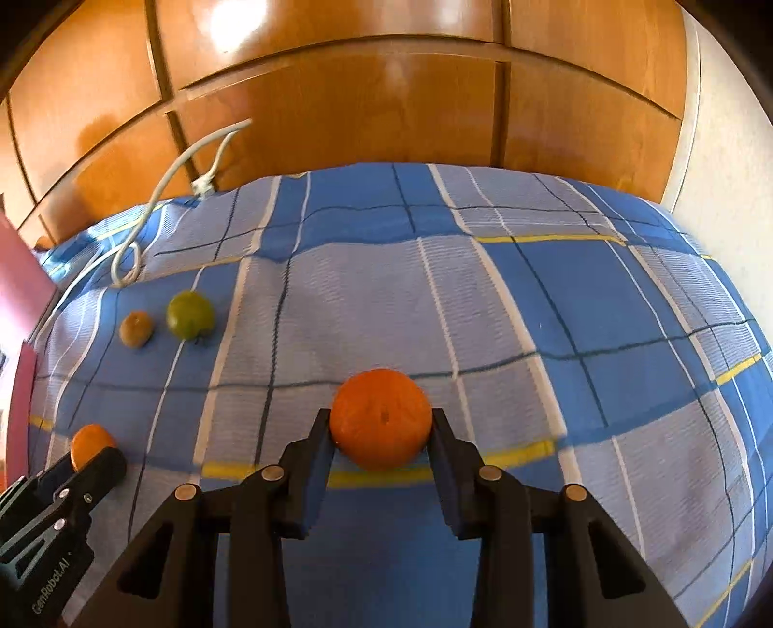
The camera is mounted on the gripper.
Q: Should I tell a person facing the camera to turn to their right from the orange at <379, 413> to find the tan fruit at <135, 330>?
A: Yes
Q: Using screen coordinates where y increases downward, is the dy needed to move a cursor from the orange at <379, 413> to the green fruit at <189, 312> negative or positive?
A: Negative
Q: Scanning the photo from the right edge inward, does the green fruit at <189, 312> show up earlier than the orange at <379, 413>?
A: No
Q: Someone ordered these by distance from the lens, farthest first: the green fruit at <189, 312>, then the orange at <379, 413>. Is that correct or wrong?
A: Correct
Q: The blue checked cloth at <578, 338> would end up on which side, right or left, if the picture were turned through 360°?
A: Right
